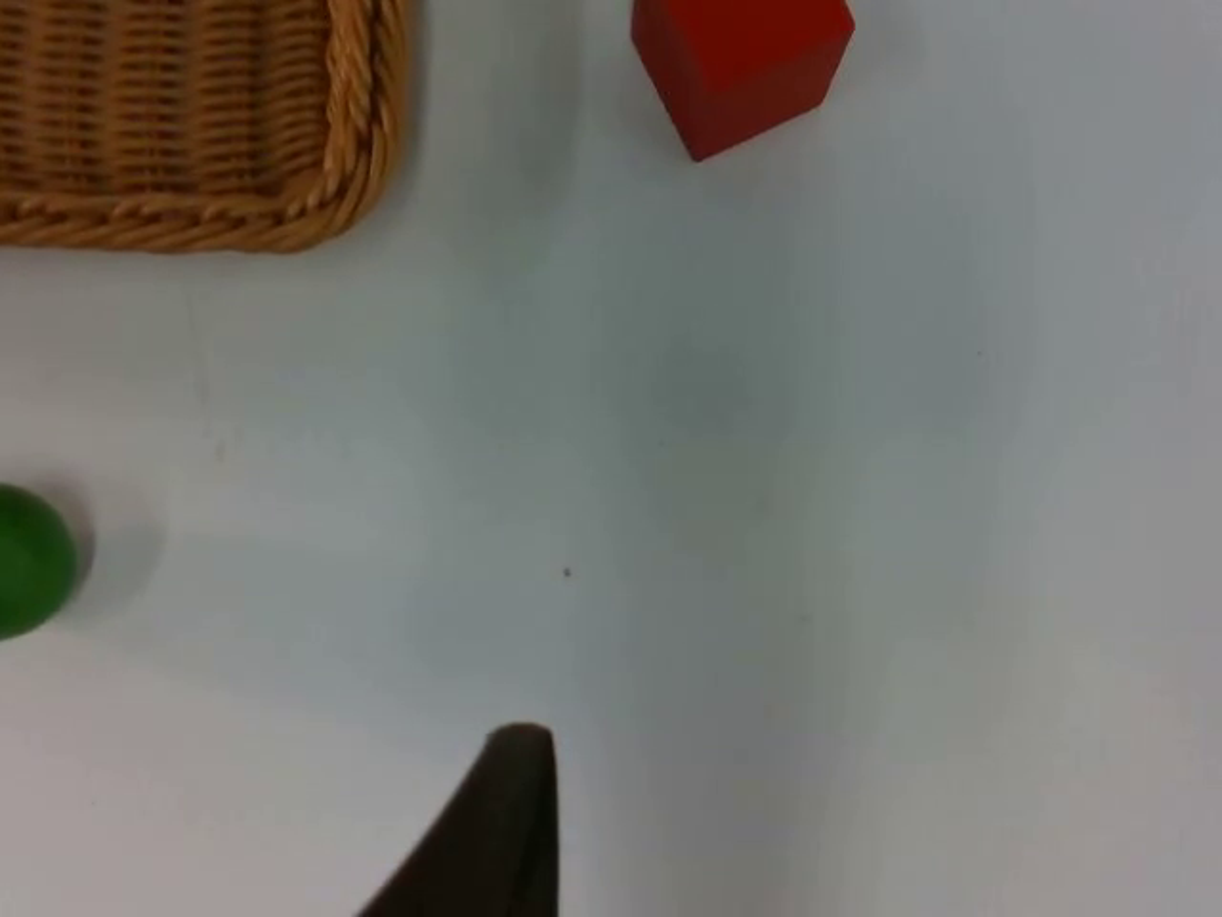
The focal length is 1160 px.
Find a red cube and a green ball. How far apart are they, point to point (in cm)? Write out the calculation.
Red cube: pixel (741, 67), depth ≈ 33.3 cm
Green ball: pixel (29, 558), depth ≈ 31.5 cm
Gap across the image ≈ 23.8 cm
Depth gap = 33.3 - 31.5 = 1.8 cm
Distance = √(gap across the image² + depth gap²) = √(23.8² + 1.8²) = 23.9 cm
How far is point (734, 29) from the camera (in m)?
0.334
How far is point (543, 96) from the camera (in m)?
0.378
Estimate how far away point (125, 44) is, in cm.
36.3
